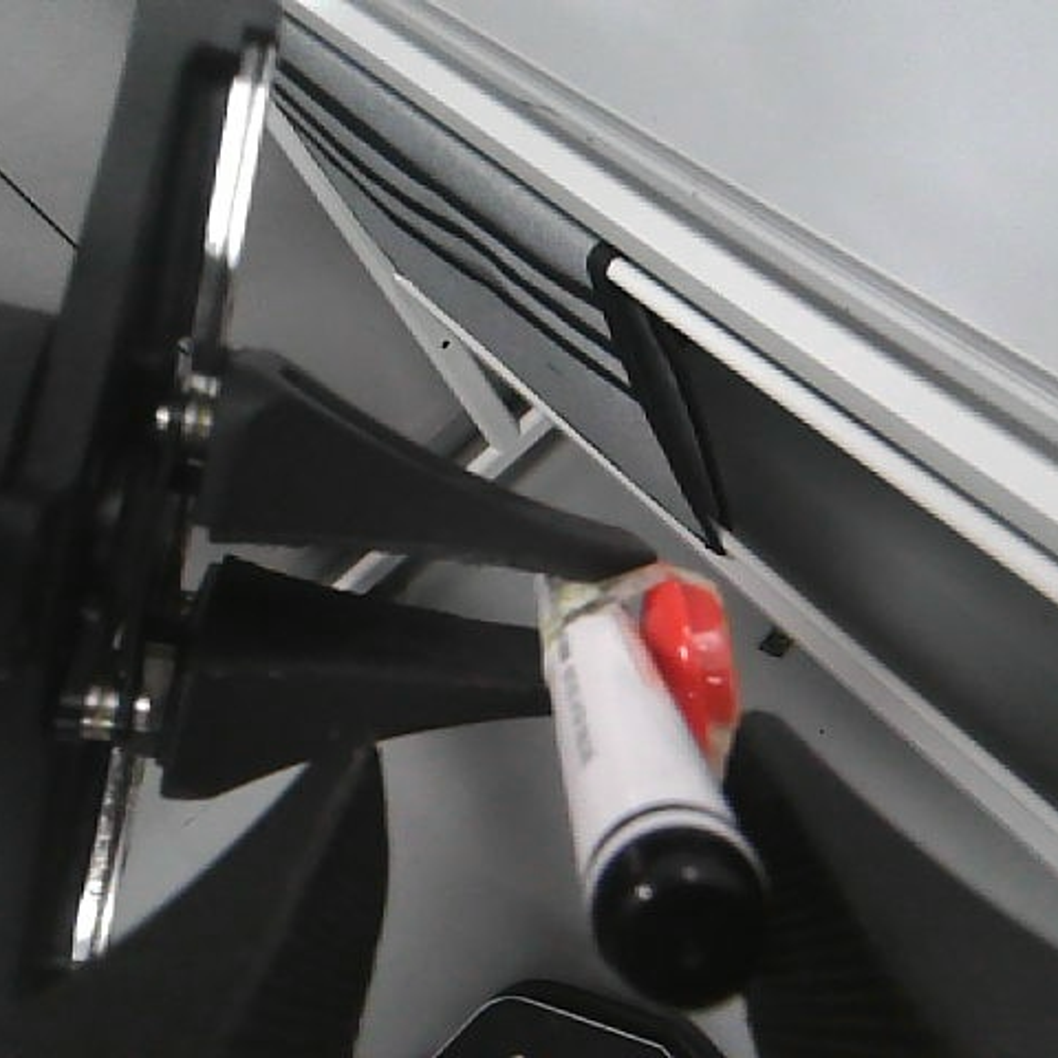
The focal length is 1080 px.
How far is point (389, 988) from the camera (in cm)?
104.8
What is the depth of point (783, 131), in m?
0.265
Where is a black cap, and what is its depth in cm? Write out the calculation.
Position in the image: (679, 902)
Edge pixels: (652, 998), (707, 831)
Size in pixels = √((707 − 652)² + (998 − 831)²) = 176 px
Physical size ≈ 1.4 cm
Depth = focal length × physical size / size in pixels = 1080 × 1.4 / 176 = 8.6 cm
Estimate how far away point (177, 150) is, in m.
0.150
